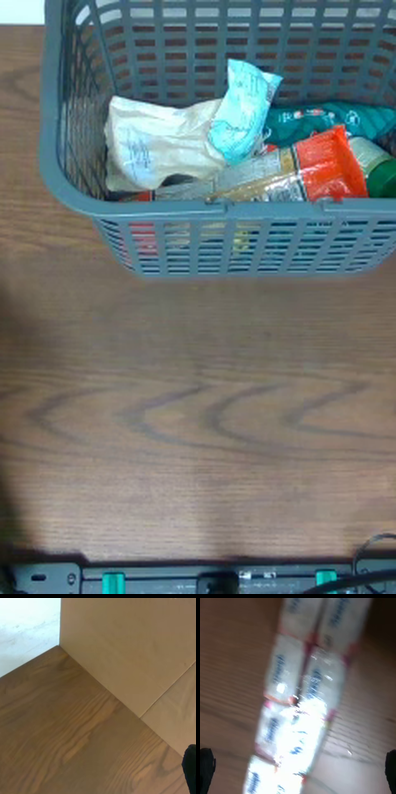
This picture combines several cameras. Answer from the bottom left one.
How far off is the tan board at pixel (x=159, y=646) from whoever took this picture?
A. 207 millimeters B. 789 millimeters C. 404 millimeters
C. 404 millimeters
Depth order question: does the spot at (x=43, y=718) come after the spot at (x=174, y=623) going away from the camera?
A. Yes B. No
A. Yes
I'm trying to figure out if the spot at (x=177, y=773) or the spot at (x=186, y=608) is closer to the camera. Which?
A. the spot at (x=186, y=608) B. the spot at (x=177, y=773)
A. the spot at (x=186, y=608)
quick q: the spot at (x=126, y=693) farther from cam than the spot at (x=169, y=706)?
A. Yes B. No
A. Yes
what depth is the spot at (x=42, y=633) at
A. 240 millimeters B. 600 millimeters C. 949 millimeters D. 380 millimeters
B. 600 millimeters
